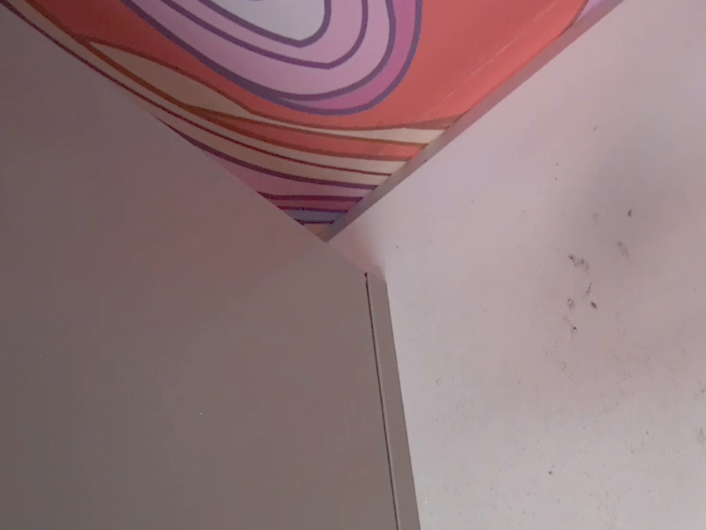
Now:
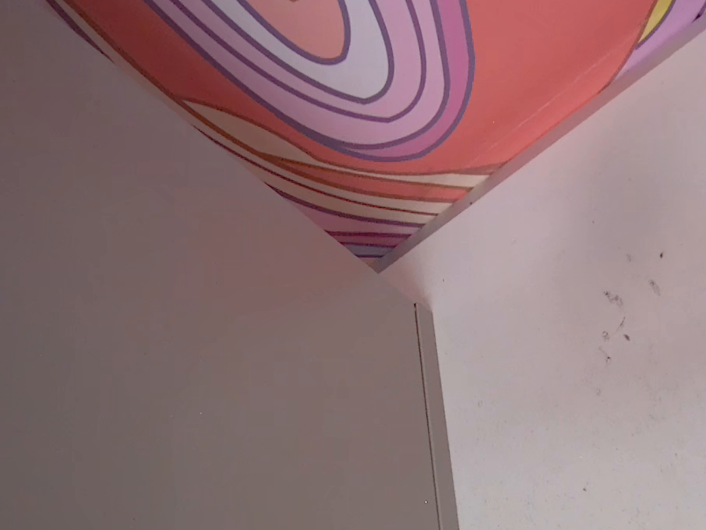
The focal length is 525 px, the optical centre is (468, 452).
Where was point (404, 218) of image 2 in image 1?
[353, 179]
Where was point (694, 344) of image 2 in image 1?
[666, 311]
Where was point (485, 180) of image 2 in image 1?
[441, 135]
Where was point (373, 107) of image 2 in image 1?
[310, 51]
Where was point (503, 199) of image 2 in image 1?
[458, 155]
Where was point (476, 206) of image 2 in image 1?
[430, 164]
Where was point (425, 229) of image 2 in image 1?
[377, 191]
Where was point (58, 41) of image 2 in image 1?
out of view
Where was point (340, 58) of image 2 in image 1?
out of view
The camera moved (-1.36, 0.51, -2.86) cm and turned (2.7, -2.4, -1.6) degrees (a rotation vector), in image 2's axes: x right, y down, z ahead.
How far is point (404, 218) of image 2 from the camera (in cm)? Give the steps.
Match in image 1: (353, 179)
Lens distortion: small, but non-square pixels can throw off triangulation
Depth ≈ 51.1 cm
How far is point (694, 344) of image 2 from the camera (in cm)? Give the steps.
Match in image 1: (666, 311)
Lens distortion: small, but non-square pixels can throw off triangulation
Depth ≈ 31.5 cm
